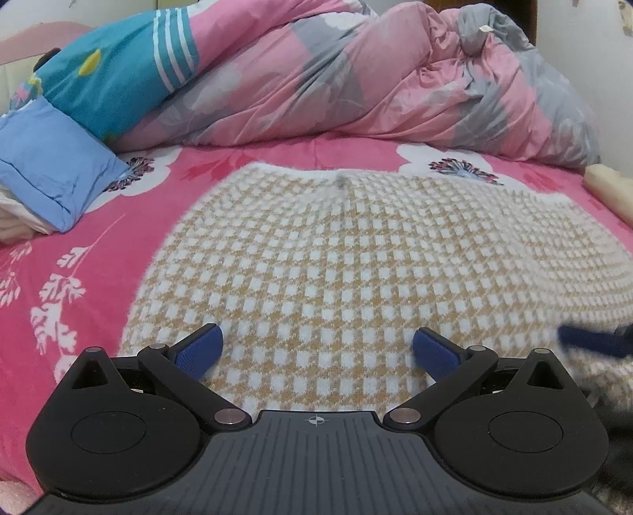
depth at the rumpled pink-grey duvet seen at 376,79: 19.1 in
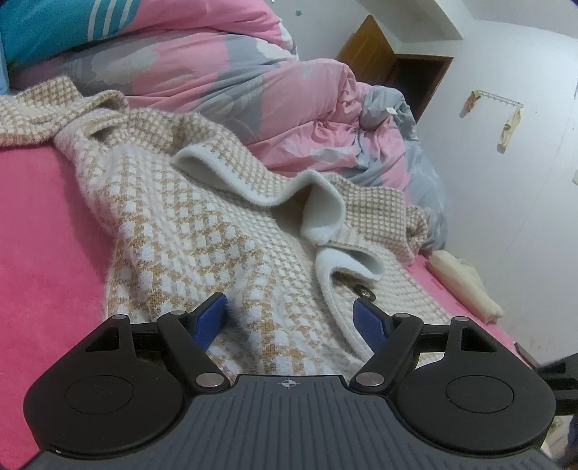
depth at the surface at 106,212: 5.5 in
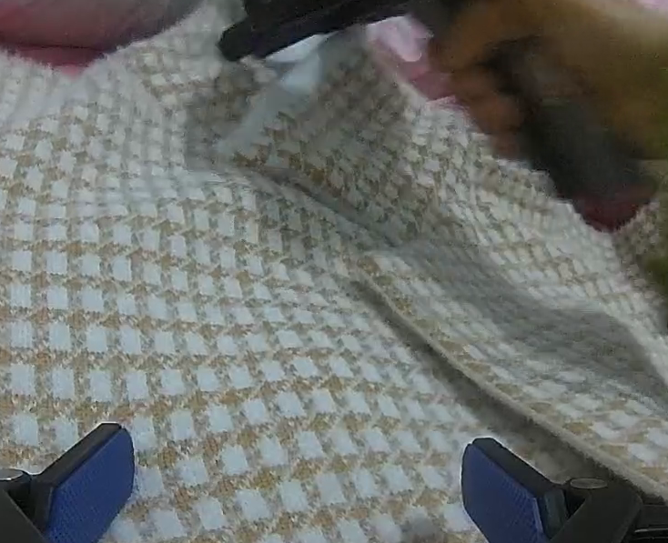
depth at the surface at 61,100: 10.6 in
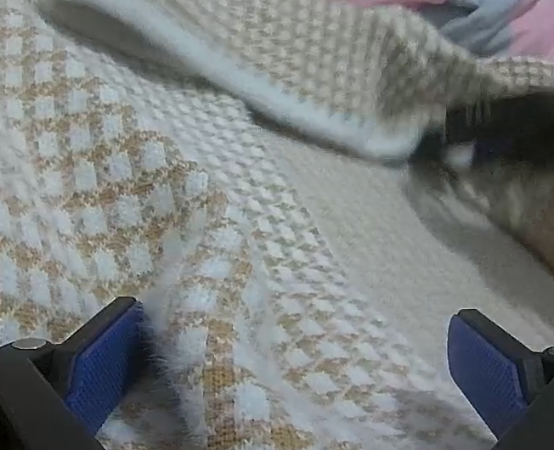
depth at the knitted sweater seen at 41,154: 7.0 in
